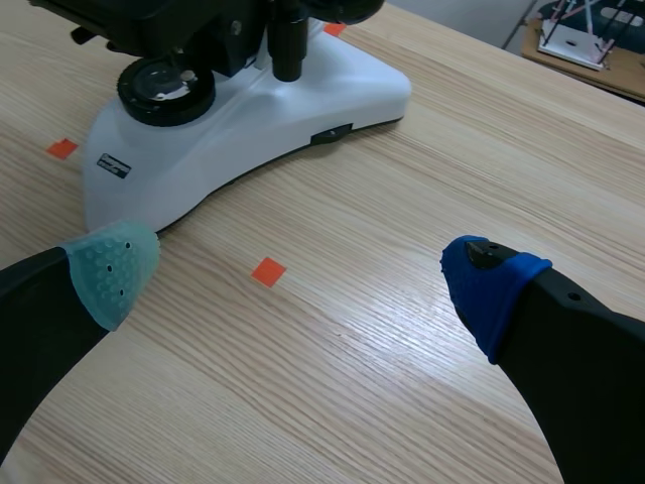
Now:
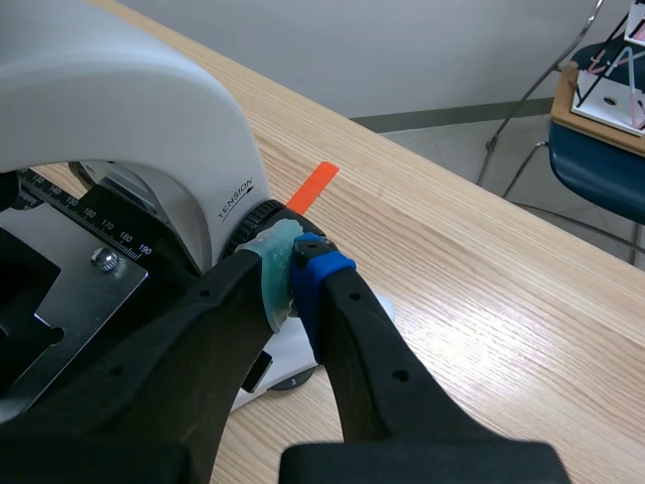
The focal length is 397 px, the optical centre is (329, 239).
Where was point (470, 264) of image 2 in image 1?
[465, 82]
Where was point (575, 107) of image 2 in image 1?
[542, 46]
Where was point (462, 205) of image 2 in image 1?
[455, 46]
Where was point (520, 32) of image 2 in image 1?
out of view
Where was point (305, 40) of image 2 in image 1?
out of view
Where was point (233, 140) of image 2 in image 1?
out of view
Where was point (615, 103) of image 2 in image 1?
[575, 44]
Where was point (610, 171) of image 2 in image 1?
hidden
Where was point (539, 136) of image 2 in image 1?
hidden
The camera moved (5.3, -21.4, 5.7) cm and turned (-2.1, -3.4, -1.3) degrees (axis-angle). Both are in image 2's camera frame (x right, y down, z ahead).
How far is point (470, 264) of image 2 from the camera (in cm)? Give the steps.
Same point in image 1: (465, 82)
Lens distortion: small
Without the rotation = (465, 82) rotated by (2.1, 3.4, 1.3) degrees = (498, 65)
Parallax in y = 65 - 264 = -199 px
Pixels from centre = 65 - 239 = -174 px
Depth = (focal length · move down - pixels from centre · move ahead) / parallax = (397 · (-21.4) - (-174) · 5.7) / (-199) = (-8495.8 - (-991.8)) / (-199) = -7504 / (-199) = 37.7 cm
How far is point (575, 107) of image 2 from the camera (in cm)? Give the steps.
Same point in image 1: (542, 46)
Lens distortion: small
Without the rotation = (542, 46) rotated by (2.1, 3.4, 1.3) degrees = (583, 26)
Parallax in y = 26 - 107 = -81 px
Pixels from centre = 26 - 239 = -213 px
Depth = (focal length · move down - pixels from centre · move ahead) / parallax = (397 · (-21.4) - (-213) · 5.7) / (-81) = (-8495.8 - (-1214.1)) / (-81) = -7281.7 / (-81) = 89.9 cm
